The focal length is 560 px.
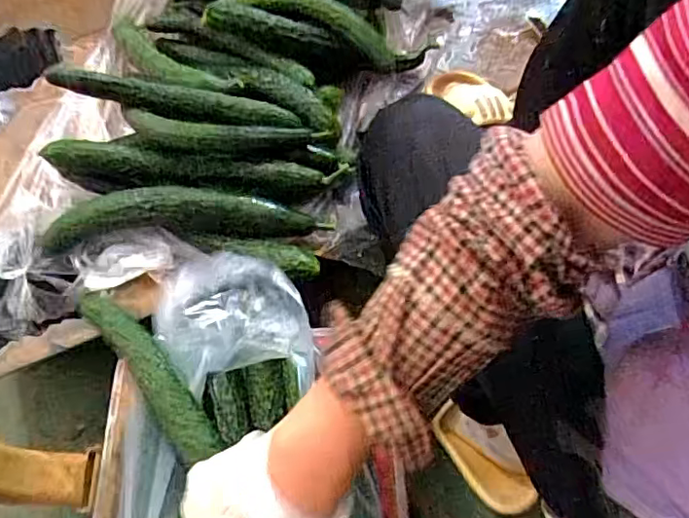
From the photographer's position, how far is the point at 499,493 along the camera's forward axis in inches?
26.33

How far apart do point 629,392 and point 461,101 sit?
0.492 metres

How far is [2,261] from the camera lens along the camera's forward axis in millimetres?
714

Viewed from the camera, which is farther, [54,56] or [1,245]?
[54,56]

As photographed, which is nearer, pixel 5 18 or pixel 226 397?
pixel 226 397

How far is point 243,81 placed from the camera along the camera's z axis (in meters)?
0.746

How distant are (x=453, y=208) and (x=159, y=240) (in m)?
0.501

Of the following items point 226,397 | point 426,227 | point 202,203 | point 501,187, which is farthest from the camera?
point 202,203

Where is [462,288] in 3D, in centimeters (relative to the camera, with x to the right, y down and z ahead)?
(6.0, 1.5, 28.2)

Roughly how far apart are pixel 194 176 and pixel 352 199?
0.204 meters

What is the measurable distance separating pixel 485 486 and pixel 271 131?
498 millimetres

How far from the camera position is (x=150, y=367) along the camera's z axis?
494 millimetres

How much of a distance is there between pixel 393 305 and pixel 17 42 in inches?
37.33

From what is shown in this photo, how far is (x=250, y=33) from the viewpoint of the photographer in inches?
30.38

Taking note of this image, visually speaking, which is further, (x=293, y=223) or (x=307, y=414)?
(x=293, y=223)

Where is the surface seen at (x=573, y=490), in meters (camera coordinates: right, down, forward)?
(0.156, 0.157, 0.382)

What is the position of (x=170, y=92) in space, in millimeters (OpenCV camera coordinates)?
(-222, -214, 719)

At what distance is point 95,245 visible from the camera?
2.376 feet

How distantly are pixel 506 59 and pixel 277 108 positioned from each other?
370 millimetres

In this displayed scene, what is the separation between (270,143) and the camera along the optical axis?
69.0 cm

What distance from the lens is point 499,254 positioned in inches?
10.68

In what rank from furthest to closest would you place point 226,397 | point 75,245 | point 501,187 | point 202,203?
1. point 75,245
2. point 202,203
3. point 226,397
4. point 501,187

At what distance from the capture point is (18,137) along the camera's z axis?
80.9 cm
